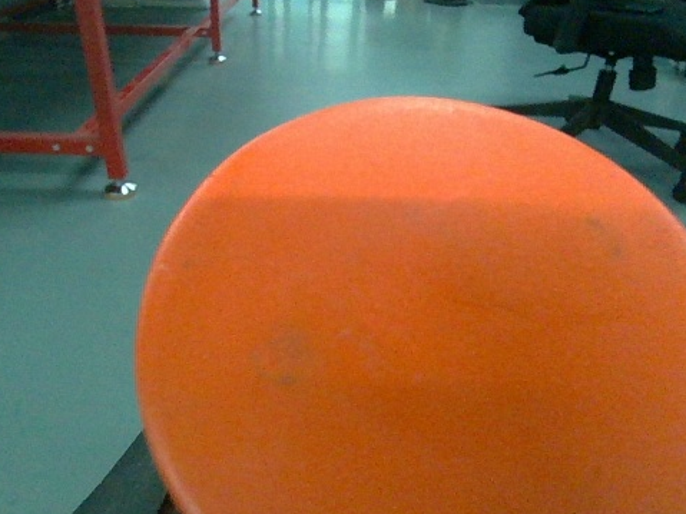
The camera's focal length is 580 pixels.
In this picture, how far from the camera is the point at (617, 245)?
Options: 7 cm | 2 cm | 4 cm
7 cm
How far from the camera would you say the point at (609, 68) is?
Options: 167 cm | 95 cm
167 cm
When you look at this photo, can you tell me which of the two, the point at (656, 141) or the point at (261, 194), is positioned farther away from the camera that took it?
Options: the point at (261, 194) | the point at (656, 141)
the point at (656, 141)
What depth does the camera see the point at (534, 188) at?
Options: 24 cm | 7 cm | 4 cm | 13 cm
7 cm
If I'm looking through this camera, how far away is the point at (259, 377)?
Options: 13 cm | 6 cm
6 cm
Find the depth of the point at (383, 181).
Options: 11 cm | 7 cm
7 cm
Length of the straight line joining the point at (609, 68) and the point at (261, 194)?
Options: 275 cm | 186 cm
186 cm
